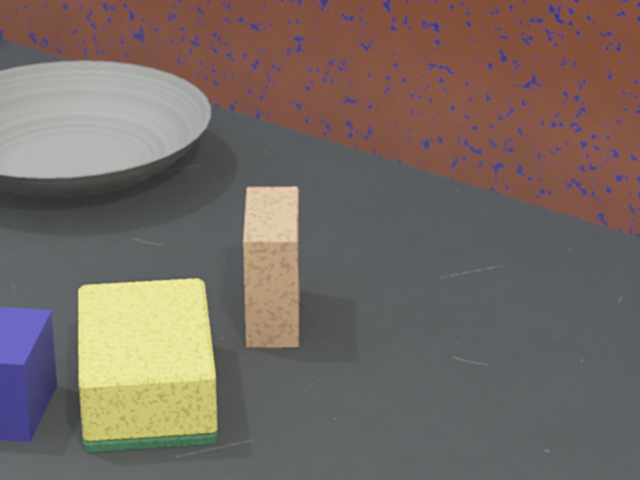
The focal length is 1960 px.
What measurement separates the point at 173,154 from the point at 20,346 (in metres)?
0.258

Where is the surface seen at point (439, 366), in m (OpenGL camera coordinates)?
(0.064, -0.068, -1.050)

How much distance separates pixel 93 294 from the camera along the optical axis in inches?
40.90

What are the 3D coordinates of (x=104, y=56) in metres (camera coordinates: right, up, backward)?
(-0.177, 0.151, -1.612)

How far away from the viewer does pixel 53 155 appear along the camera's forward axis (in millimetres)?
1282

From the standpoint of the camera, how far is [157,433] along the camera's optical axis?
976 millimetres

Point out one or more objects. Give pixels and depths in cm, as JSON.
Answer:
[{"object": "sponge", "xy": [146, 366], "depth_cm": 97.3}]

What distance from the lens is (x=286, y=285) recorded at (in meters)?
1.050

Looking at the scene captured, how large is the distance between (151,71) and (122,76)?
0.022 metres

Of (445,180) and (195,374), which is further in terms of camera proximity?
(445,180)

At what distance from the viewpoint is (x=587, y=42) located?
51.70 inches

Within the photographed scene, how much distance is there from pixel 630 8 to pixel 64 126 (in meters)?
0.385

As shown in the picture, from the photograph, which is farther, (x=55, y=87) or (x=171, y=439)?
(x=55, y=87)

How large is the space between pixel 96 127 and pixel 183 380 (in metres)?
0.391

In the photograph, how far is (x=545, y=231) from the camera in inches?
46.84

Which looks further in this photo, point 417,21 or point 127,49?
point 127,49

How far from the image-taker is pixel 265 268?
3.428 feet

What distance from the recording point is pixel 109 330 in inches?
39.56
